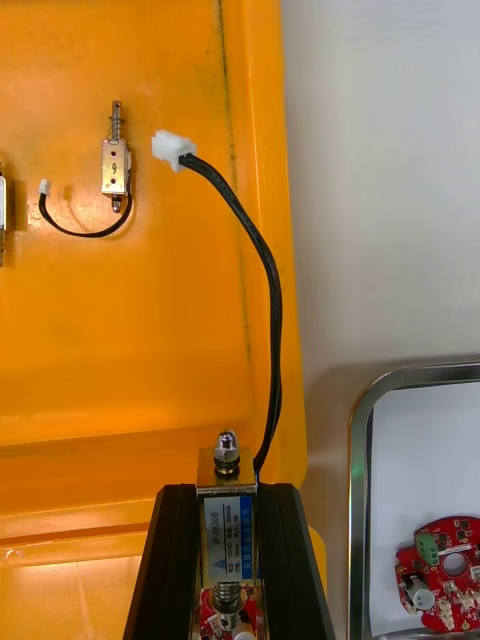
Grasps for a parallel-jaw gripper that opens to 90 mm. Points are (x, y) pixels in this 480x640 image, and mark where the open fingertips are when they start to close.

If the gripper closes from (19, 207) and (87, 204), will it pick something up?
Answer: Yes

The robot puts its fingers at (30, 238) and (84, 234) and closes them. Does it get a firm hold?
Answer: No

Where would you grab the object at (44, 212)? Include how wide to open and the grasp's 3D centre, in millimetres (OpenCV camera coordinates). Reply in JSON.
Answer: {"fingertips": [[30, 209], [77, 205]], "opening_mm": 28, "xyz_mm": [-105, -61, 233]}

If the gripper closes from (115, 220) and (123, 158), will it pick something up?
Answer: No

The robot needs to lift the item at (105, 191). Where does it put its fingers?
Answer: [[88, 168], [151, 172]]

